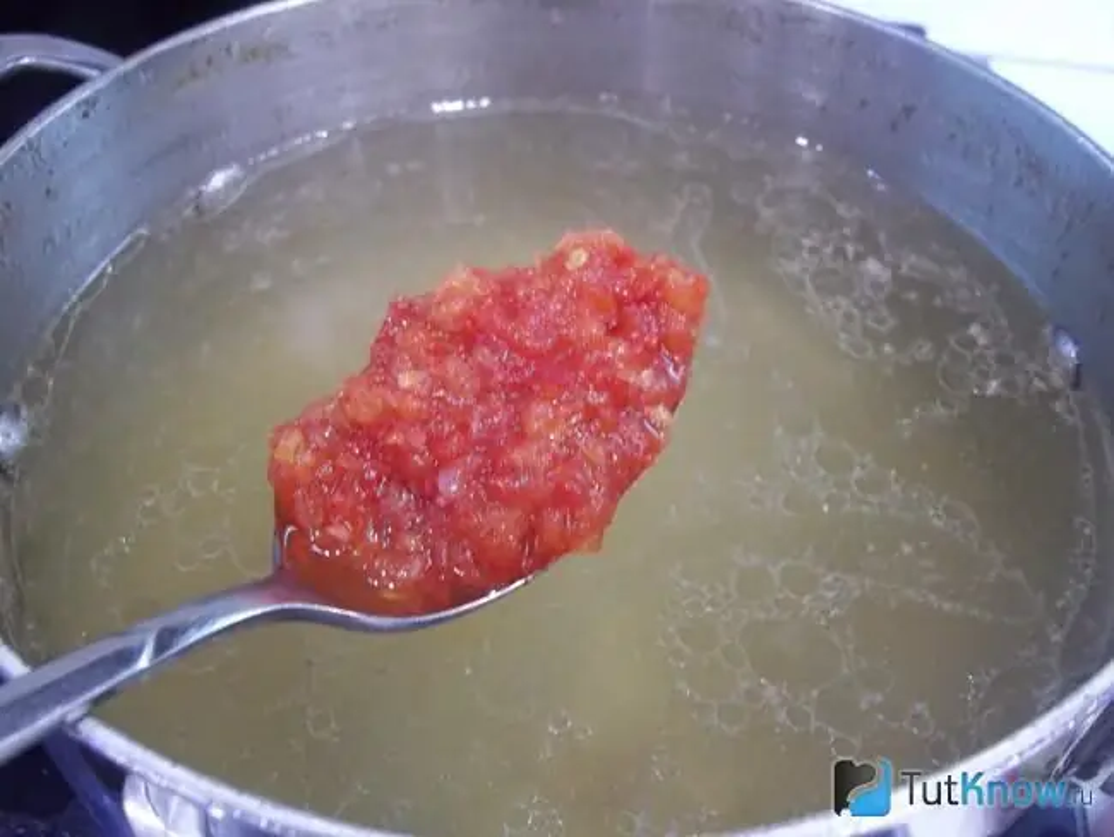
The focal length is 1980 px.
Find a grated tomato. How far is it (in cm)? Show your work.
Pixel: (487, 427)
Endpoints: (292, 572), (696, 273)
Apparent size = √((696 − 292)² + (572 − 273)²) = 503 px
Real size ≈ 6.5 cm
Distance = focal length × real size ÷ apparent size = 1980 × 6.5 ÷ 503 = 25.6 cm
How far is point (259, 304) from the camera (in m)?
0.318
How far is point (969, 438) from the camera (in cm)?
29.5
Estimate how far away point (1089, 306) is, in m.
0.308
